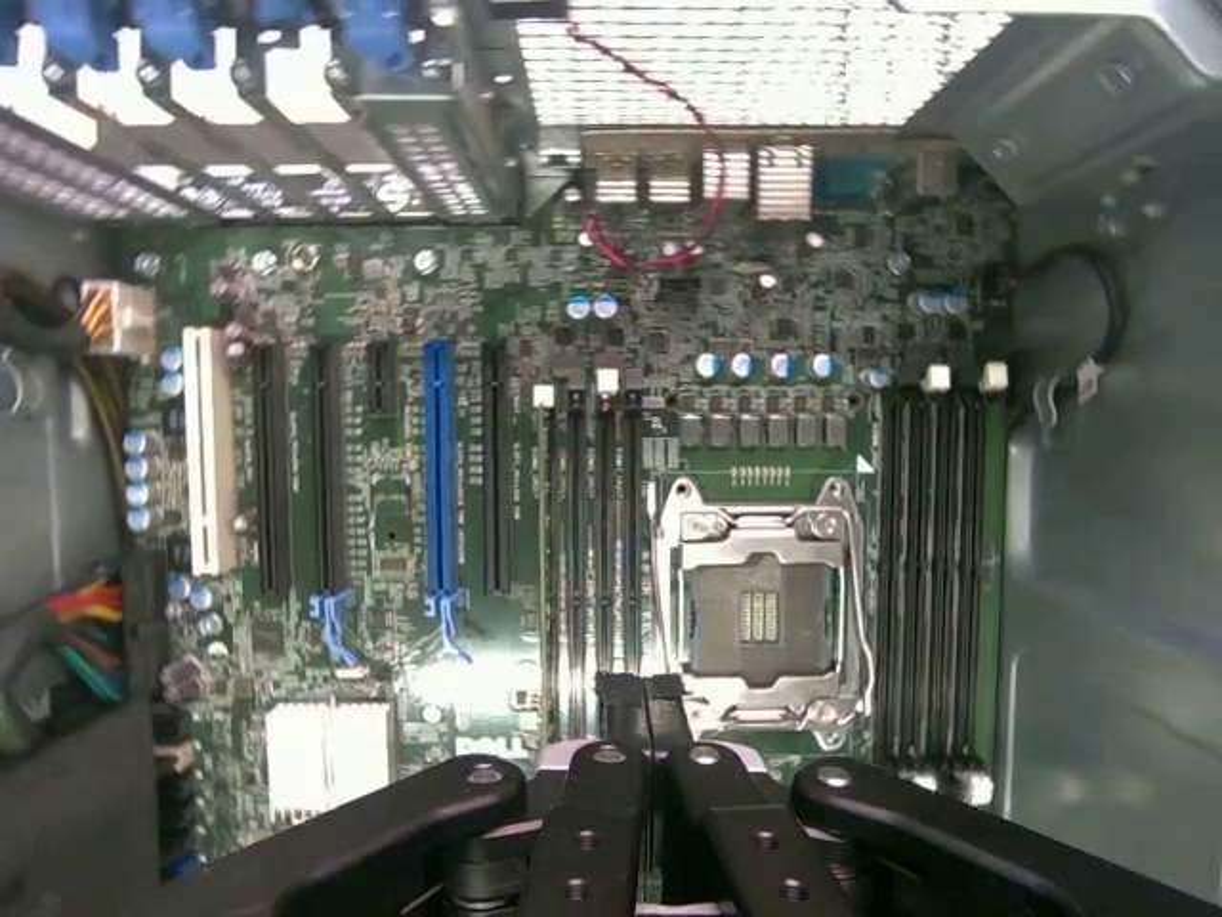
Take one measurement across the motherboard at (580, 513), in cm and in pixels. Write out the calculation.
Physical span ~ 31.9 cm
Edge pixels: (141, 545), (998, 484)
Apparent span = sqrt((998 - 141)**2 + (545 - 484)**2) = 859 px
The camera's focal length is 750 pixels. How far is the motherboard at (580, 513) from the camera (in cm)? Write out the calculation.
Depth = focal length * physical span / apparent span = 750 * 31.9 / 859 = 27.9 cm
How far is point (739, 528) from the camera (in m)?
0.274
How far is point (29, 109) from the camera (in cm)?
17.2
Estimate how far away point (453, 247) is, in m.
0.273
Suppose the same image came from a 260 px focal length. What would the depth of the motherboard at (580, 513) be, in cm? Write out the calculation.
Depth = focal length * physical span / apparent span = 260 * 31.9 / 859 = 9.7 cm
